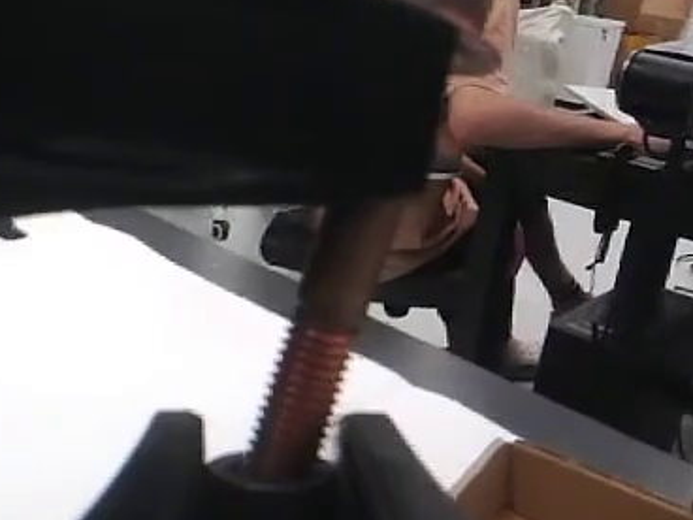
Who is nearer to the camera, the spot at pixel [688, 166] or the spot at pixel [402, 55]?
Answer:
The spot at pixel [402, 55]
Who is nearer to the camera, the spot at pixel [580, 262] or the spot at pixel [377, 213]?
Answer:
The spot at pixel [377, 213]
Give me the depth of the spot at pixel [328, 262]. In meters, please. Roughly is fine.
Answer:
0.11 meters
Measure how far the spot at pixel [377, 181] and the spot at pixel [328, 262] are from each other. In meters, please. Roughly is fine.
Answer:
0.01 meters
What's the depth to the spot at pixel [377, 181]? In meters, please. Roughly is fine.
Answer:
0.11 meters
